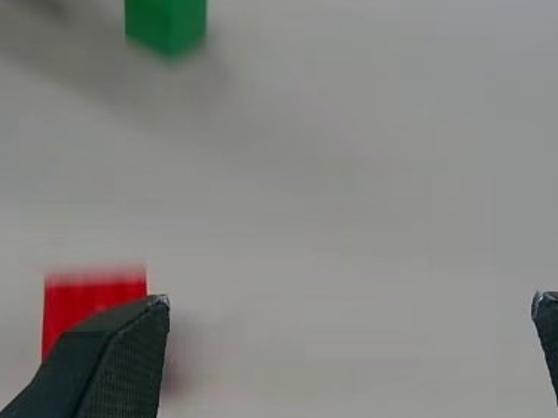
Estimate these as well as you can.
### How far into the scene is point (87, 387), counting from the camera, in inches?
Approx. 2.6 in.

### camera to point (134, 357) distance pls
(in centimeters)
Approx. 8.2 cm.

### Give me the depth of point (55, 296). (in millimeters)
Approx. 170 mm.

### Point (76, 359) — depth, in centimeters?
Approx. 7.1 cm.

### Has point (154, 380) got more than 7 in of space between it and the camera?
No.

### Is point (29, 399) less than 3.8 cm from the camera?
No.

